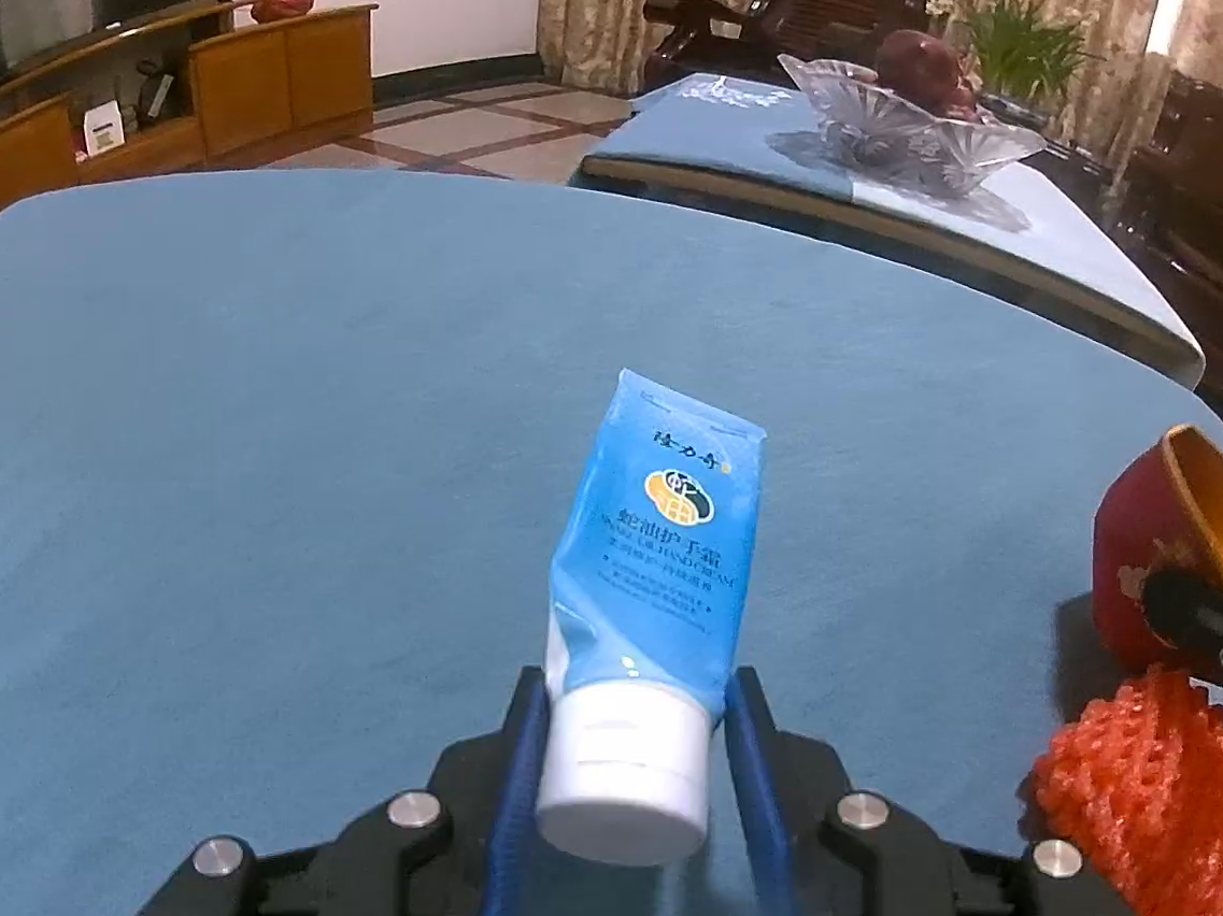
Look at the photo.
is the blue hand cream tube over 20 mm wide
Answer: Yes
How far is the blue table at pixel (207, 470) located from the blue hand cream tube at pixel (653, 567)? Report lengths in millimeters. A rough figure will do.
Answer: 167
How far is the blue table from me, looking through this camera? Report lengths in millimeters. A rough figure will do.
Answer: 193
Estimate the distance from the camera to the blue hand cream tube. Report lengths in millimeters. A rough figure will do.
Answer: 128
